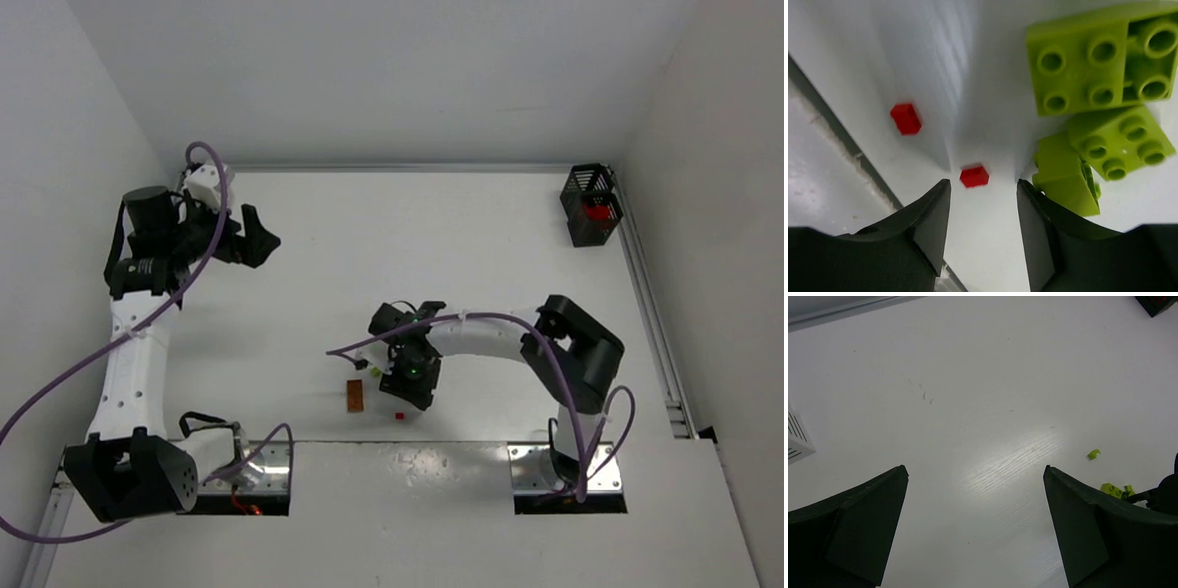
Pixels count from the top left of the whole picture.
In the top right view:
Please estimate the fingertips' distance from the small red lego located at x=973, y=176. It measures 0.7 centimeters.
